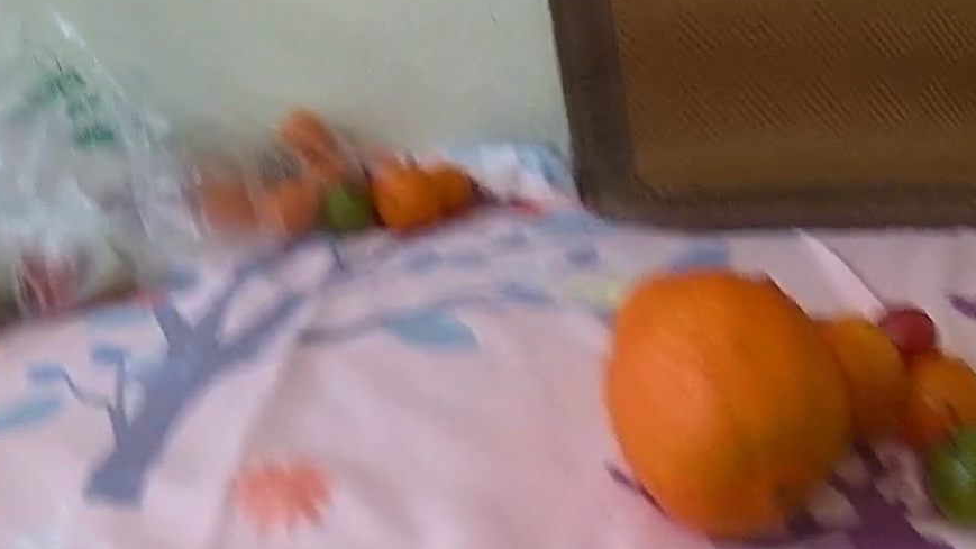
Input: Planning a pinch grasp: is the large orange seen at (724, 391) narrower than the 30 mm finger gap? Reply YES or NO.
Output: NO.
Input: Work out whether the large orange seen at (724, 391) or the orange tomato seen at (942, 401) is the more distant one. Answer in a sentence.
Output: Of the large orange seen at (724, 391) and the orange tomato seen at (942, 401), the more remote from the camera is the orange tomato.
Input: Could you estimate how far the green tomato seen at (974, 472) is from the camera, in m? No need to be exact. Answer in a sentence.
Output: Relative to the camera, the green tomato seen at (974, 472) sits at a depth of 0.20 m.
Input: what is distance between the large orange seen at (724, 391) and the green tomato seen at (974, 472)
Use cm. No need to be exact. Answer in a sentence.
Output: From the large orange seen at (724, 391) to the green tomato seen at (974, 472) it is 8 cm.
